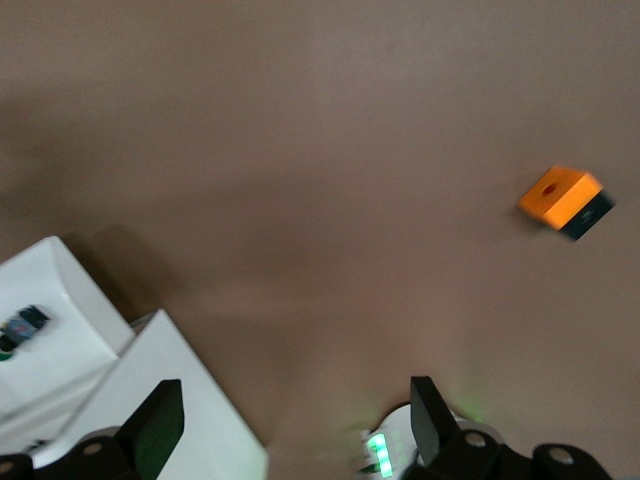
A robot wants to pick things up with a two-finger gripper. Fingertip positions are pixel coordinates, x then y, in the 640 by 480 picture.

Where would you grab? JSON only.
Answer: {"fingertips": [[543, 226], [572, 166]]}

